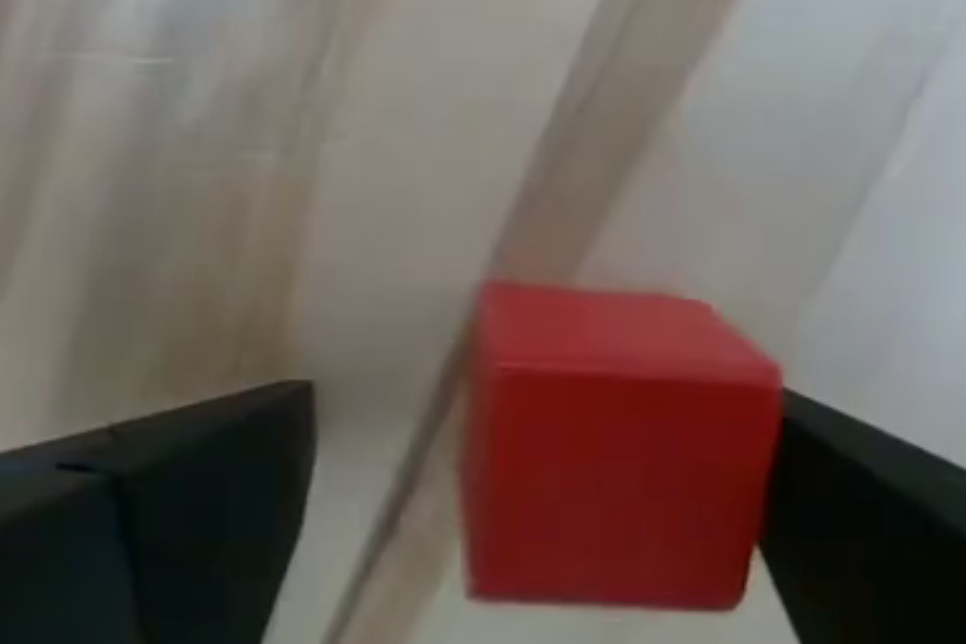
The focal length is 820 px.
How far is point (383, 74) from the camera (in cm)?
11.0
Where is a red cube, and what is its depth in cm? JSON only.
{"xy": [617, 476], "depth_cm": 9.2}
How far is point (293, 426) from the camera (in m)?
0.099
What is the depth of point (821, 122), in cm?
11.6
